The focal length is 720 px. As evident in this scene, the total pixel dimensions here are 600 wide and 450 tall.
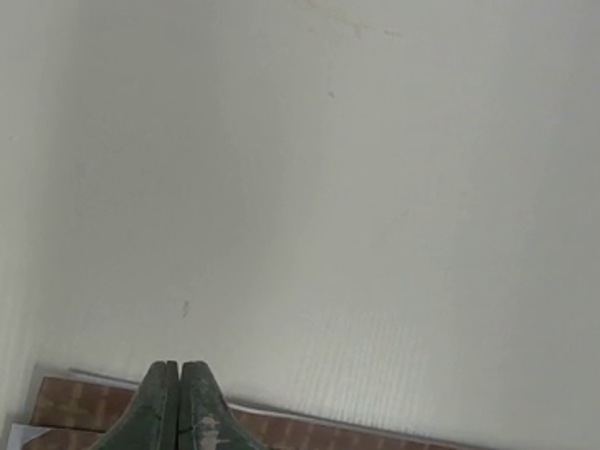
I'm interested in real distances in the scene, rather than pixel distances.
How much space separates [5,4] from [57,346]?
13.0cm

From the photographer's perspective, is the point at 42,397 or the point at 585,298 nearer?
the point at 42,397

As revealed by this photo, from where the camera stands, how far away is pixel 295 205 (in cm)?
31.2

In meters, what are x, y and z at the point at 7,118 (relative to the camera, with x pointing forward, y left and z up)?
(0.255, 0.109, 0.040)

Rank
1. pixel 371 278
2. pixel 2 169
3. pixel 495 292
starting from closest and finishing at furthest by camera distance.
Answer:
pixel 2 169, pixel 371 278, pixel 495 292

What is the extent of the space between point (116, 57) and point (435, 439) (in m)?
0.23

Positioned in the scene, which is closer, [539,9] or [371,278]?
[371,278]

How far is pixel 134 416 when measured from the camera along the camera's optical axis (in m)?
0.10

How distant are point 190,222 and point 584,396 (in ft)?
0.78

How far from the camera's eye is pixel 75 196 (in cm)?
26.8

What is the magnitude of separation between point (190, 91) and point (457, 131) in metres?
0.13

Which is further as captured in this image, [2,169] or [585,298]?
[585,298]

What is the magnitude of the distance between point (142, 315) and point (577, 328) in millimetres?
230

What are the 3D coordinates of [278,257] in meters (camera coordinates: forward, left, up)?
(0.309, 0.010, -0.014)

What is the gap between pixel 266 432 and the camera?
30.6cm

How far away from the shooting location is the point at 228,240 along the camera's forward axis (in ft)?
0.98

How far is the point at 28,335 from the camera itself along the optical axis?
262 millimetres

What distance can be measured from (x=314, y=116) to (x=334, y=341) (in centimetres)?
9.9

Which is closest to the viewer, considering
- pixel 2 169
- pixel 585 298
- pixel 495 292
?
pixel 2 169

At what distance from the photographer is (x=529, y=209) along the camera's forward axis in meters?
0.37

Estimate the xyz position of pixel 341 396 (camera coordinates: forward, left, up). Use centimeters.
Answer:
(32.8, -1.8, -7.8)

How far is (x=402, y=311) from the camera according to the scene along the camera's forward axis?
1.114ft

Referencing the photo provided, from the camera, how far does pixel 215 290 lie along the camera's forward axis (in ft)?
0.97
